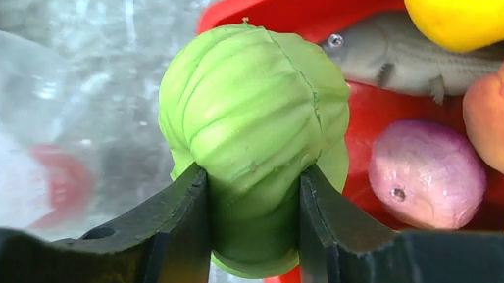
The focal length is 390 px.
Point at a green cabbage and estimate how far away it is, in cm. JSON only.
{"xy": [254, 108], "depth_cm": 11.7}
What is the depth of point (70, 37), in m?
0.430
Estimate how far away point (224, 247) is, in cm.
12.8
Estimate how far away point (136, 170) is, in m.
0.396
